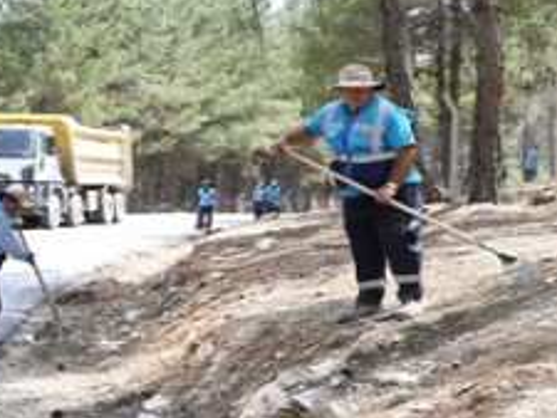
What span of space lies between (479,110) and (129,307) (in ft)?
16.8

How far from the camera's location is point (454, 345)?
747 cm

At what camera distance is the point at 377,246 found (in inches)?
344

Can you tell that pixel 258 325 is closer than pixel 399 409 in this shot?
No

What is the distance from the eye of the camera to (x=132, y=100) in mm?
58399

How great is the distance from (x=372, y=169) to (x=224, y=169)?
70865 mm

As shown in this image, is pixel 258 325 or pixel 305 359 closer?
pixel 305 359

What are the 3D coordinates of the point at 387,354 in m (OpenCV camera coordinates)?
(0.61, 0.81, 7.68)

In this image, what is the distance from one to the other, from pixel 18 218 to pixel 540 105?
15.4 meters

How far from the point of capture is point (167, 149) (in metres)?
62.8

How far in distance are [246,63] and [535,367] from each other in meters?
55.5

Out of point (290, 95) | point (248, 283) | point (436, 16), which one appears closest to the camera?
point (248, 283)

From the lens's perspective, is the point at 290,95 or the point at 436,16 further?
the point at 290,95

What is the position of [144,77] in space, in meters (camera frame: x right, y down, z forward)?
(-5.46, -5.38, 58.09)

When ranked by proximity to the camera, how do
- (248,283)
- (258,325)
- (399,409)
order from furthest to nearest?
(248,283) > (258,325) > (399,409)

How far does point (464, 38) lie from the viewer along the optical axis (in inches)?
1402

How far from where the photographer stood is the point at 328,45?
3263 cm

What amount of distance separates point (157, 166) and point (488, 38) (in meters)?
55.8

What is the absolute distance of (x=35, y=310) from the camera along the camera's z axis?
14018 mm

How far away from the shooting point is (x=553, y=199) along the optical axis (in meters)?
15.2

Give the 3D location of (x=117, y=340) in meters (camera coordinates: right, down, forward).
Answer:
(-1.44, 1.19, 12.63)

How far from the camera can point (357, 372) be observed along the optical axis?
294 inches

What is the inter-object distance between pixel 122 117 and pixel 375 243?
1985 inches
